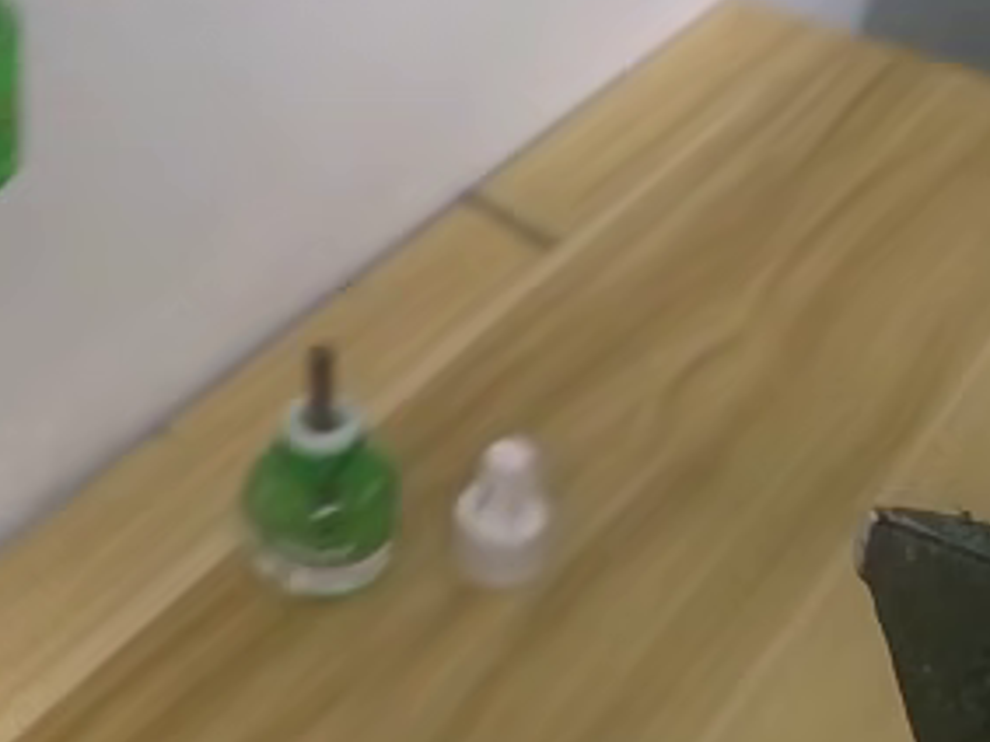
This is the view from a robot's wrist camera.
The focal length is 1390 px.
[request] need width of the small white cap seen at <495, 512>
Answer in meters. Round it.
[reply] That'd be about 0.03 m.
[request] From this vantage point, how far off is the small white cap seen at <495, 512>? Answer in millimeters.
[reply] I'd say 384 mm.
